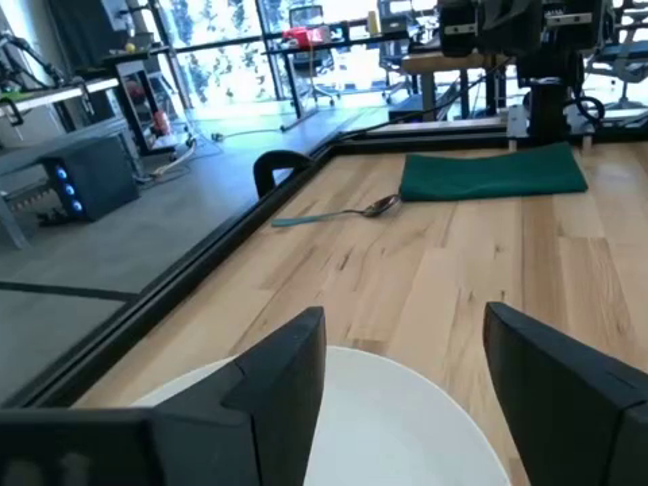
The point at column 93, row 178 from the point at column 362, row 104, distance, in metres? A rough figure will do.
2.74
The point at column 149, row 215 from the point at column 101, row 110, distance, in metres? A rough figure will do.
1.20
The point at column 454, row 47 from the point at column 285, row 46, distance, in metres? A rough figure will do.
4.58
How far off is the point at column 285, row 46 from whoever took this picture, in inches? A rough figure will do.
185
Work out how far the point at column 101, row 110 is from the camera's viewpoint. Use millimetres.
3825
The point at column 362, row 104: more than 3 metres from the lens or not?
Yes.
